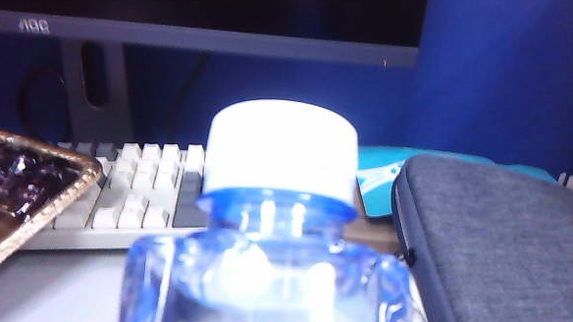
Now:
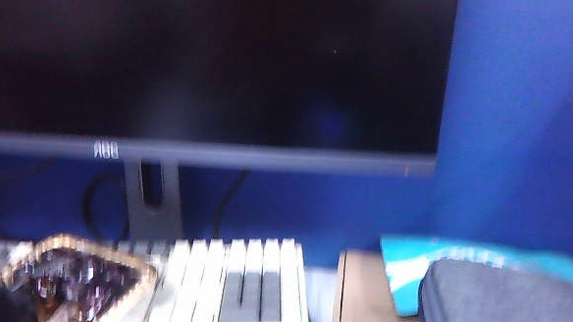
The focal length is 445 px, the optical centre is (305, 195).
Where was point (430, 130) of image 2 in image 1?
[414, 10]
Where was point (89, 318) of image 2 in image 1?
[22, 213]
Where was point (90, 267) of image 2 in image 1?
[22, 157]
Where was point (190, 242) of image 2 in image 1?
[141, 146]
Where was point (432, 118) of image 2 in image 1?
out of view
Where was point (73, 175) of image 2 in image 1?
[3, 65]
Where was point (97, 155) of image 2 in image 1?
[24, 28]
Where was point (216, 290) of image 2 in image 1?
[171, 191]
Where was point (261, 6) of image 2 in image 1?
out of view
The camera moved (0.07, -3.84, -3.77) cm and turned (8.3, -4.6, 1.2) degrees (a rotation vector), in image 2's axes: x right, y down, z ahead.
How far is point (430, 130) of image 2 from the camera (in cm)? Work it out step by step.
Match in image 1: (414, 10)
Lens distortion: small
Corrected for the turn = (414, 10) rotated by (-8.3, 4.6, -1.2) degrees = (443, 76)
Shift in y = 76 − 130 = -54 px
Pixels from centre = 76 − 195 = -119 px
Depth = (focal length × move down − pixels from centre × move ahead) ÷ shift = (445 × (-3.84) − (-119) × (-3.77)) ÷ (-54) = (-1708.8 − 448.63) ÷ (-54) = -2157.43 ÷ (-54) = 40.0 cm
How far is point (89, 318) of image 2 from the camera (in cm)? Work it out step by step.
Match in image 1: (22, 213)
Lens distortion: small
Corrected for the turn = (22, 213) rotated by (-8.3, 4.6, -1.2) degrees = (67, 282)
Shift in y = 282 − 318 = -36 px
Pixels from centre = 282 − 195 = 87 px
Depth = (focal length × move down − pixels from centre × move ahead) ÷ shift = (445 × (-3.84) − 87 × (-3.77)) ÷ (-36) = (-1708.8 − (-327.99)) ÷ (-36) = -1380.81 ÷ (-36) = 38.4 cm
